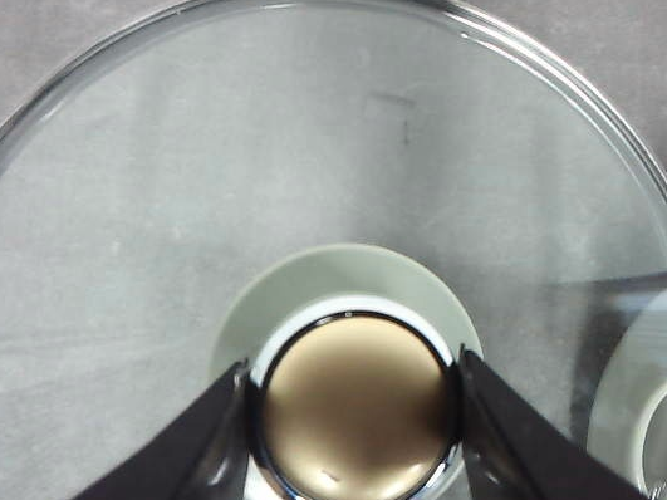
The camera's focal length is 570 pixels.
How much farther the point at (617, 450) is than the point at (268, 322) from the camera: 0.18 m.
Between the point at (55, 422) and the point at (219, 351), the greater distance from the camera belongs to the point at (55, 422).
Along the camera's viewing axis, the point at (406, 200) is 0.36 m out.
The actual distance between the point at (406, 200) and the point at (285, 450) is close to 0.29 m.
